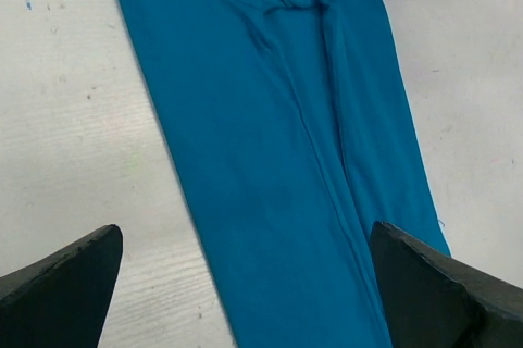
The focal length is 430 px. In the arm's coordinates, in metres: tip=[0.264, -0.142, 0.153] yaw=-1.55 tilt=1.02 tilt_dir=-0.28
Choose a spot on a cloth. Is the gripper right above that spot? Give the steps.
Cloth: pixel (257, 21)
Spot straight below the gripper: (157, 216)
Offset right in the picture ~ 0.067 m
Offset up in the picture ~ 0.144 m
Picture right, in the arm's axes = (cos(yaw), sin(yaw)) = (cos(-1.55), sin(-1.55)) = (0.021, -1.000)
Picture up, in the arm's axes = (-sin(yaw), cos(yaw)) = (1.000, 0.021)
Move = offset right * picture right + offset up * picture up = 0.067 * (0.021, -1.000) + 0.144 * (1.000, 0.021) = (0.145, -0.064) m
Goal = tip + move = (0.264, -0.142) + (0.145, -0.064) = (0.409, -0.206) m
Length of the move = sqrt(0.145**2 + (-0.064)**2) = 0.158 m
Lined up (within 0.02 m)? 0.158 >= 0.02, so no
